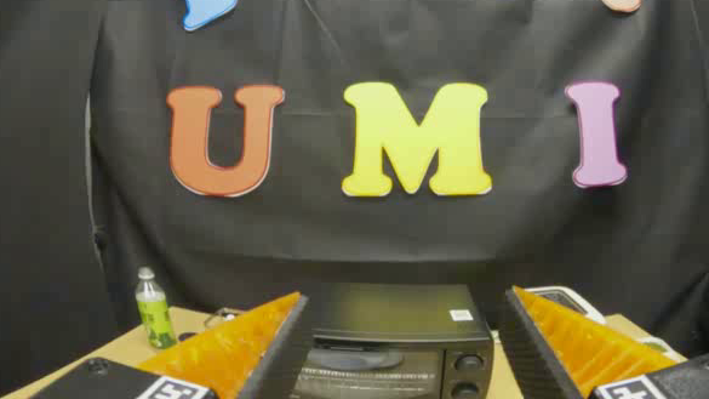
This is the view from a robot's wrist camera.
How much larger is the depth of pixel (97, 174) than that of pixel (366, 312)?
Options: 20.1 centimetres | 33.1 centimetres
33.1 centimetres
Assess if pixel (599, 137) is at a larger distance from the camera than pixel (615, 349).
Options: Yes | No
Yes
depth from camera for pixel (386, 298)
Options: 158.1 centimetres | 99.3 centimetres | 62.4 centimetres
62.4 centimetres
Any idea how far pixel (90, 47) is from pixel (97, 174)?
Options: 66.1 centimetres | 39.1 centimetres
39.1 centimetres
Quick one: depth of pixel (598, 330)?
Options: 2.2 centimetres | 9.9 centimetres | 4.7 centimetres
9.9 centimetres
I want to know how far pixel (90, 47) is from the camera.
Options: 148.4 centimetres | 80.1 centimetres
80.1 centimetres
